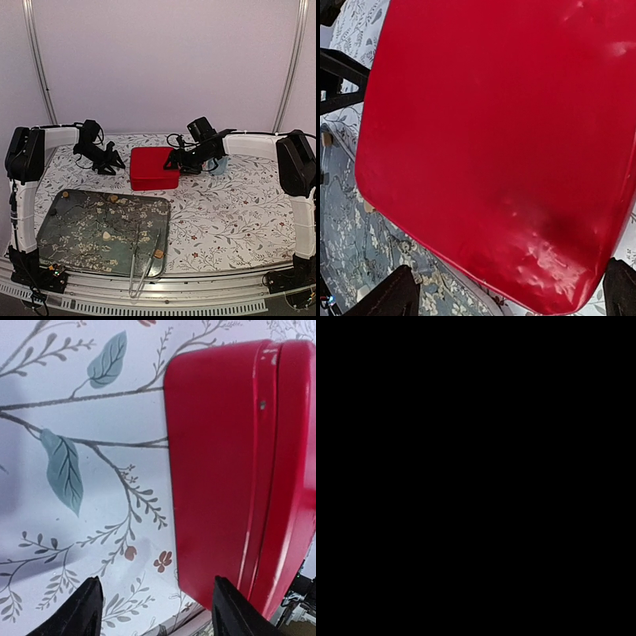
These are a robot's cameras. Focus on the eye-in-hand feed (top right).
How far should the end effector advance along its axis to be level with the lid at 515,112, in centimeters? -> 4.8
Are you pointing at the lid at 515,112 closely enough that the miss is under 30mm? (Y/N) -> N.
